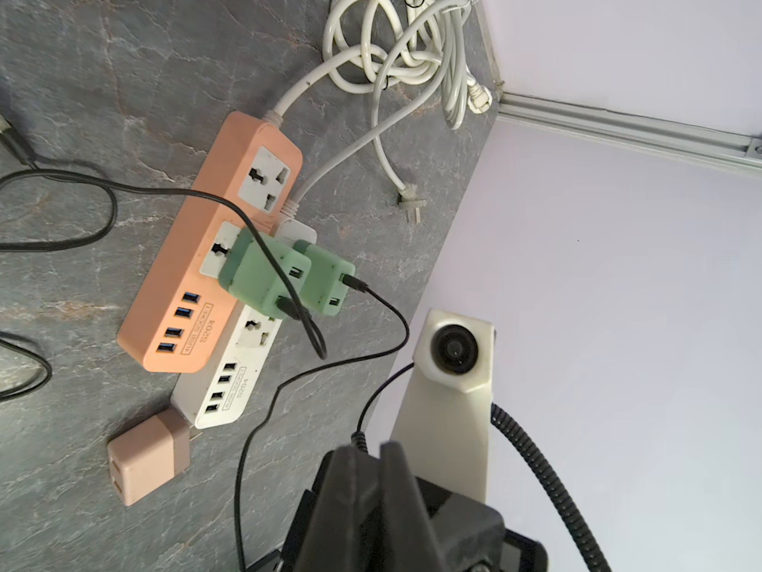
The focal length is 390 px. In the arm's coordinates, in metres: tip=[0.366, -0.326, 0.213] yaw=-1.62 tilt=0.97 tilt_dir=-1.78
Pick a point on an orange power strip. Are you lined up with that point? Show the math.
Orange power strip: at (189, 265)
Going straight down, the gripper lands at: (28, 222)
Gap right in the picture ≈ 0.054 m
Gap up in the picture ≈ -0.043 m
Picture right, in the arm's axes = (cos(yaw), sin(yaw)) = (cos(-1.62), sin(-1.62)) = (-0.049, -0.999)
Picture up, in the arm's axes = (-sin(yaw), cos(yaw)) = (0.999, -0.049)
Move = gap right × picture right + gap up × picture up = 0.054 × (-0.049, -0.999) + (-0.043) × (0.999, -0.049) = (-0.046, -0.052) m
Target = tip + move = (0.366, -0.326) + (-0.046, -0.052) = (0.320, -0.378) m
Distance to move = √((-0.046)² + (-0.052)²) = 0.069 m
Lined up (within 0.02 m)? 0.069 ≥ 0.02, so no
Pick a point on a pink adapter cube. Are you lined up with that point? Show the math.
Pink adapter cube: at (148, 457)
Going straight down, the gripper lands at: (28, 222)
Gap right in the picture ≈ -0.006 m (measured in the arm's xy plane; from this camera angle, the point appears right of the landing spot)
Gap up in the picture ≈ -0.160 m
Picture right, in the arm's axes = (cos(yaw), sin(yaw)) = (cos(-1.62), sin(-1.62)) = (-0.049, -0.999)
Picture up, in the arm's axes = (-sin(yaw), cos(yaw)) = (0.999, -0.049)
Move = gap right × picture right + gap up × picture up = -0.006 × (-0.049, -0.999) + (-0.160) × (0.999, -0.049) = (-0.160, 0.014) m
Target = tip + move = (0.366, -0.326) + (-0.160, 0.014) = (0.206, -0.312) m
Distance to move = √((-0.160)² + 0.014²) = 0.161 m
Lined up (within 0.02 m)? 0.161 ≥ 0.02, so no
